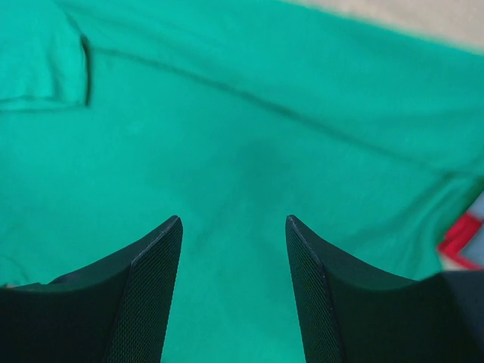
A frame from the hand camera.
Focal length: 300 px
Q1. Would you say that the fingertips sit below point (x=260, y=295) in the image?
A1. No.

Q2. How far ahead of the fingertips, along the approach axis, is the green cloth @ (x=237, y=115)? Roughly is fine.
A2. 14 cm.

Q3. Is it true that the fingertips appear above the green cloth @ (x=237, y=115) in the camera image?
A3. No.

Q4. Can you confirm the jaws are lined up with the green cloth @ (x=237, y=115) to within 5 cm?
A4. yes

